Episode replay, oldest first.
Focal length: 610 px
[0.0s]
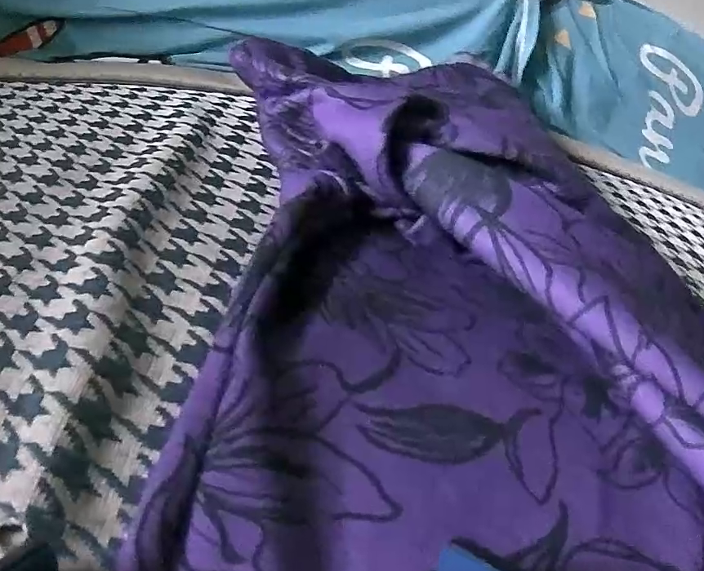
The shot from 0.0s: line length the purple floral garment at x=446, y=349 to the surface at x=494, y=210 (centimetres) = 7.1
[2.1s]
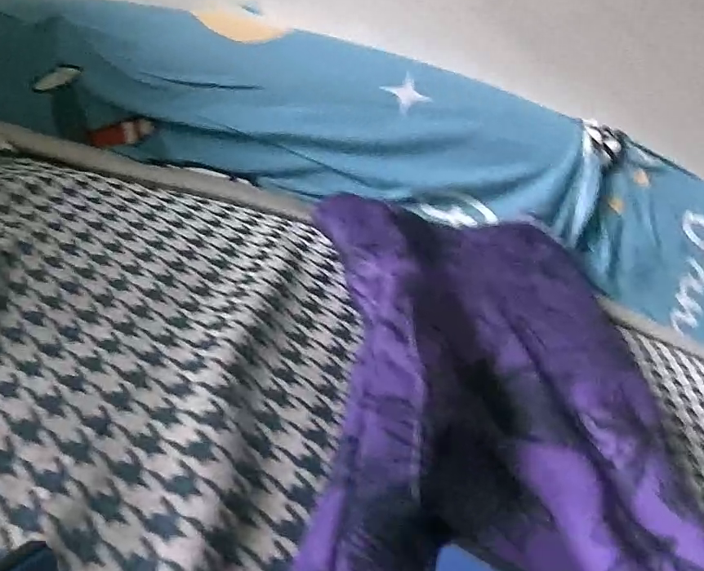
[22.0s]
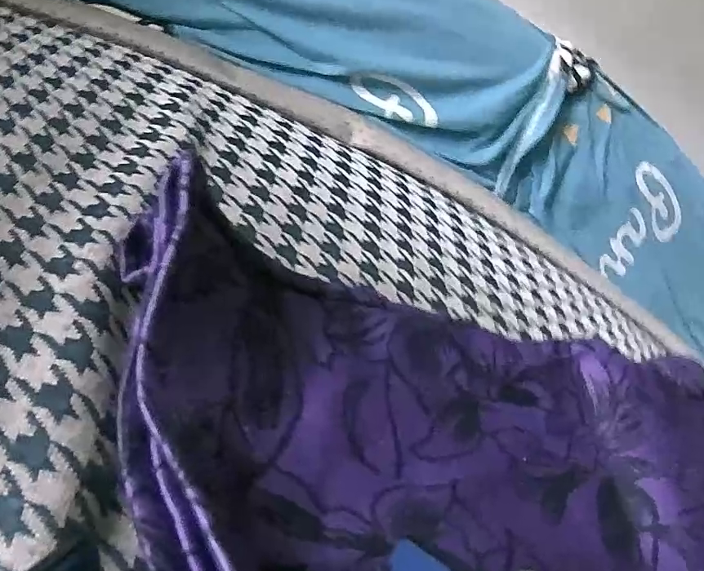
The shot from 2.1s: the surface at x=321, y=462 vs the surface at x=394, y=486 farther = surface at x=321, y=462
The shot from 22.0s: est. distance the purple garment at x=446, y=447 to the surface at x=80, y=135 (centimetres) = 24.5
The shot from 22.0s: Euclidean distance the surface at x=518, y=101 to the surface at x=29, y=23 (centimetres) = 39.6
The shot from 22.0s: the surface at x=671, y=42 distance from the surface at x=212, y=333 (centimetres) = 62.0
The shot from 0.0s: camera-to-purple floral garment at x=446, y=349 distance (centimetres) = 24.0
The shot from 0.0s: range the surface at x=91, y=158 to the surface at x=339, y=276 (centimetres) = 19.1
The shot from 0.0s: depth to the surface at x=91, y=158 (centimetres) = 34.7
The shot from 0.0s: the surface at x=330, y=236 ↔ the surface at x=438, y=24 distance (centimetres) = 32.4
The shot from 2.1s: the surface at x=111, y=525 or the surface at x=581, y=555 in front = surface at x=111, y=525
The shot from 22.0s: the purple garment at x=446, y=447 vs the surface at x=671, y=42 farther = surface at x=671, y=42
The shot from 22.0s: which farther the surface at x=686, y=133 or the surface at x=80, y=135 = surface at x=686, y=133
